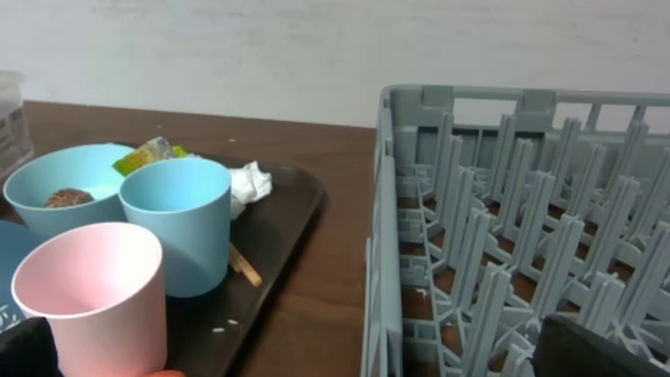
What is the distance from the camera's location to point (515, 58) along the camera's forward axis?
22.06 inches

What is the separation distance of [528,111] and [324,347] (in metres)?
0.308

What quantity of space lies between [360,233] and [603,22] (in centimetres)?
36.5

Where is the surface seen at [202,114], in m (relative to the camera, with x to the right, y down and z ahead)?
(-0.191, -0.106, 0.655)

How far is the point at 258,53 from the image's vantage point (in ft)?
1.980

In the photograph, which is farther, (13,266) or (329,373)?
(13,266)

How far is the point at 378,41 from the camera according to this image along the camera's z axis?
57.4cm

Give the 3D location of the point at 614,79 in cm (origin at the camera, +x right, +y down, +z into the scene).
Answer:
(31.8, -12.4, 55.5)

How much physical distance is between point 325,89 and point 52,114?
0.402 metres

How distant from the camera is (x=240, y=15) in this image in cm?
58.2

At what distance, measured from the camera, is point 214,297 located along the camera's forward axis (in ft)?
1.110

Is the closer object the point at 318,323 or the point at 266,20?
the point at 318,323

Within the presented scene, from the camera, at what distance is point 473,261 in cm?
30.1

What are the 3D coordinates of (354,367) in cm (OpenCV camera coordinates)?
(1.2, 11.3, 29.6)

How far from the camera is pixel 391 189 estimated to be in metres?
0.292

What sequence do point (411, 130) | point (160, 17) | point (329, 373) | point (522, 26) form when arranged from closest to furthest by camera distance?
point (329, 373) → point (411, 130) → point (522, 26) → point (160, 17)

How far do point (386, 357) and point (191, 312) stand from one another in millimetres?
190

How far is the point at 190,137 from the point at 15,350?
0.541m

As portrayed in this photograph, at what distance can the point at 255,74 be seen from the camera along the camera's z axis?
0.619m

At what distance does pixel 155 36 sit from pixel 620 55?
56.8cm

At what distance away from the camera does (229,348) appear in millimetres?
296

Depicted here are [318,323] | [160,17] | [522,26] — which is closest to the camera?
[318,323]

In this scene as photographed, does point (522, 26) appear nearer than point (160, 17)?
Yes
